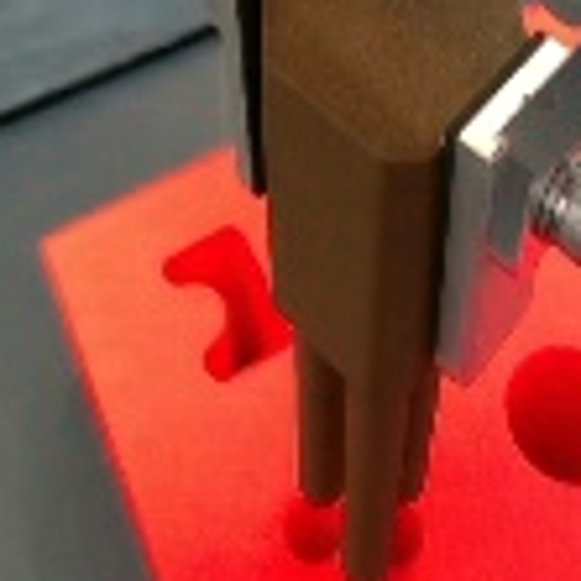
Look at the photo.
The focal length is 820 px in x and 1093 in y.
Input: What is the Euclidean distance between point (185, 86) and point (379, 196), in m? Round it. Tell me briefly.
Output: The distance is about 0.27 m.
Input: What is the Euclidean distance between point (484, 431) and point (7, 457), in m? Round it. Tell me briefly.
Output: The distance is about 0.16 m.
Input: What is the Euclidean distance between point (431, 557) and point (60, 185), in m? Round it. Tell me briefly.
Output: The distance is about 0.21 m.
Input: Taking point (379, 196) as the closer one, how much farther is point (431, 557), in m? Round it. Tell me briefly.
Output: By about 0.08 m.
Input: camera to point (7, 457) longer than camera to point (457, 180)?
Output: Yes.
